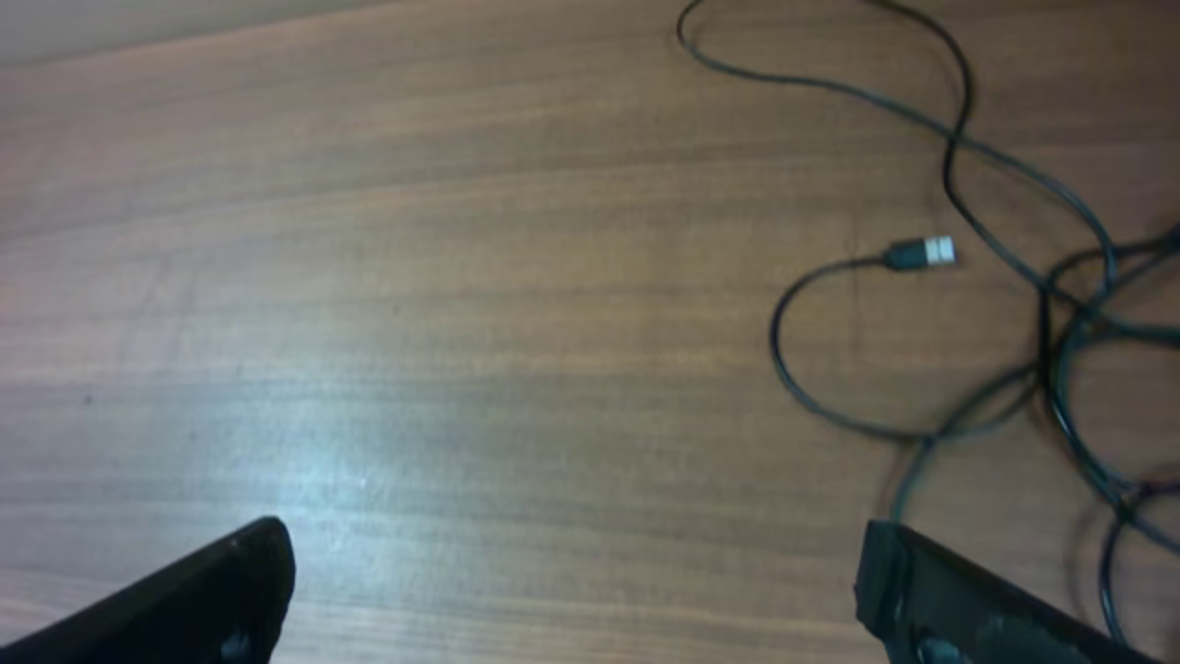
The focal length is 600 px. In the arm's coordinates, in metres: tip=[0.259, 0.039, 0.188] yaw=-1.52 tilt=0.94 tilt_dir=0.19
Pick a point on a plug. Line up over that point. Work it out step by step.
Plug: pixel (915, 255)
Going straight down, the gripper lands at: (666, 620)
Gap right in the image ≈ 0.143 m
Gap up in the image ≈ 0.175 m
Image right, in the arm's axes = (cos(yaw), sin(yaw)) = (cos(-1.52), sin(-1.52)) = (0.051, -0.999)
Image up, in the arm's axes = (-sin(yaw), cos(yaw)) = (0.999, 0.051)
Move = gap right × image right + gap up × image up = 0.143 × (0.051, -0.999) + 0.175 × (0.999, 0.051) = (0.182, -0.134) m
New position = tip + move = (0.259, 0.039) + (0.182, -0.134) = (0.441, -0.095) m
Length of the move = √(0.182² + (-0.134)²) = 0.226 m
Lined up to begin with (within 0.02 m)? 0.226 ≥ 0.02, so no
